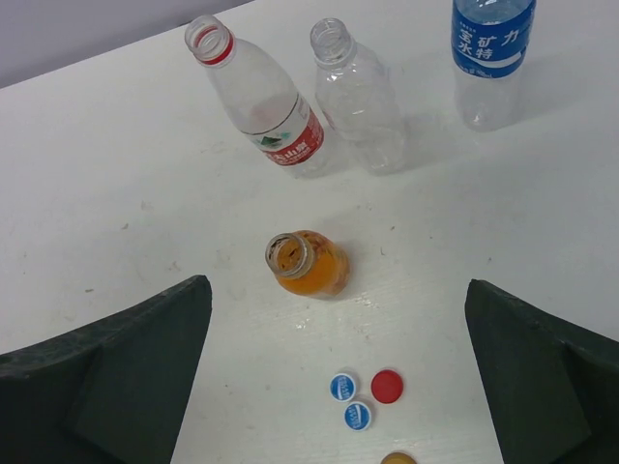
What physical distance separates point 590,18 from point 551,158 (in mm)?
172

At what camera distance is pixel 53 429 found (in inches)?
2.86

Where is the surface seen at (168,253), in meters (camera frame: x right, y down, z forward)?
(-0.173, 0.027, 0.537)

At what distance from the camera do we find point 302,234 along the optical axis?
396 mm

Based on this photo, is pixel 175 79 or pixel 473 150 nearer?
pixel 473 150

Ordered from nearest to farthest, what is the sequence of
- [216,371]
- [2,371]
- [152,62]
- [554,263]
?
[2,371] < [554,263] < [216,371] < [152,62]

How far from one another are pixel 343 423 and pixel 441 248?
0.207 meters

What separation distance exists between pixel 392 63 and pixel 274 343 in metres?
0.358

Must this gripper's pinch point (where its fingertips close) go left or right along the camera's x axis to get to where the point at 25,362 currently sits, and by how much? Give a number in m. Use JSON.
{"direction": "left", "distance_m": 0.060}

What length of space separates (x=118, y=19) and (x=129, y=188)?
24.2 centimetres

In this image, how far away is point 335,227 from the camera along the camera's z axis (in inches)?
18.81

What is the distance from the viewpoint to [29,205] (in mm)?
626

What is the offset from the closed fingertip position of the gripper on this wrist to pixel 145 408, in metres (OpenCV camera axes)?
(-0.049, 0.025, -0.045)

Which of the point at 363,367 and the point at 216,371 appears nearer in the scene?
the point at 363,367

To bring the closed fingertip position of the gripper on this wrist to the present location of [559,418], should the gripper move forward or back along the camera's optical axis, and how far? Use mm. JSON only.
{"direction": "back", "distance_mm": 68}

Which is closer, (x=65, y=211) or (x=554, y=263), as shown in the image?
(x=554, y=263)

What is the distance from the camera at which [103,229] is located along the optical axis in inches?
22.71

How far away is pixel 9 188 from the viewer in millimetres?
645

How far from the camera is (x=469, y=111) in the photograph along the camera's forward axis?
16.77 inches

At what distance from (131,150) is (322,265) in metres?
0.358

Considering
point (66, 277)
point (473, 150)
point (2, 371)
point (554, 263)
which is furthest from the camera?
point (66, 277)

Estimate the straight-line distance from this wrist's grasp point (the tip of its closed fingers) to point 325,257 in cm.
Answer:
24.0

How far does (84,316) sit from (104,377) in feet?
1.761

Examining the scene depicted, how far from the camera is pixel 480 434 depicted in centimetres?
38.6

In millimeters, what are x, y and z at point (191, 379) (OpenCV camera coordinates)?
(-37, 46, 135)

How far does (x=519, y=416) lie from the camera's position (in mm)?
99

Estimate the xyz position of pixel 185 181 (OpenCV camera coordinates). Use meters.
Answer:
(-0.158, -0.065, 0.555)
